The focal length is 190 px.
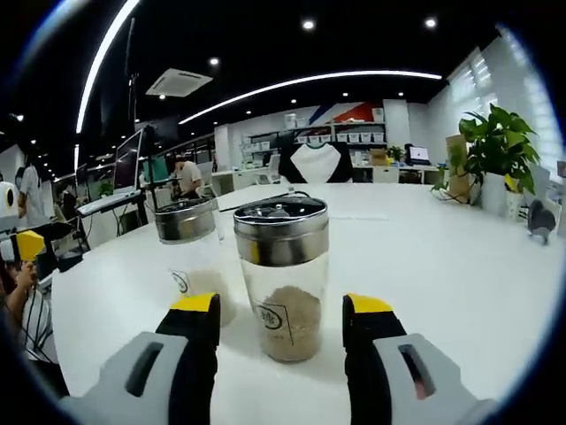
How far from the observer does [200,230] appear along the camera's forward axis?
133 mm

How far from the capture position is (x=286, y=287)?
0.091 metres

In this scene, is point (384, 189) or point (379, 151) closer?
point (384, 189)

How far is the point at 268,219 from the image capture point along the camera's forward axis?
0.089m

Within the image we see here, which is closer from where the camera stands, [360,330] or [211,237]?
[360,330]

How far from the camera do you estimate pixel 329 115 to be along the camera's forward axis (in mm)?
4726

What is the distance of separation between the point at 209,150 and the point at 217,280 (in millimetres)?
6536

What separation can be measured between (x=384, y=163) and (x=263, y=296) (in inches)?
111.57

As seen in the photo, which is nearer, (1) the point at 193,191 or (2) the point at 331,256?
(2) the point at 331,256

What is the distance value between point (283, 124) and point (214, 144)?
2.445 m

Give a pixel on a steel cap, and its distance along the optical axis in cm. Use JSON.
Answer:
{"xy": [279, 232], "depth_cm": 8.3}

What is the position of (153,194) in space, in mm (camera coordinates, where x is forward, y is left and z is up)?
(1551, 1284, 178)

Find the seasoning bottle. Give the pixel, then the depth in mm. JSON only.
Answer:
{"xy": [281, 276], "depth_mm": 90}

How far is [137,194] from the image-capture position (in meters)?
0.532

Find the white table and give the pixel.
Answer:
(461, 266)

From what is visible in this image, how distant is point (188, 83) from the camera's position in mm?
2337

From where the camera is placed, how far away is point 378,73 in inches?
94.00

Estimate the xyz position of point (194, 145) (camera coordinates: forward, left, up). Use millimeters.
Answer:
(5657, 3013, 2293)

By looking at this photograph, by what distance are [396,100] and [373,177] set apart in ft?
10.616

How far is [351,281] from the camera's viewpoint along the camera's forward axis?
20.9cm
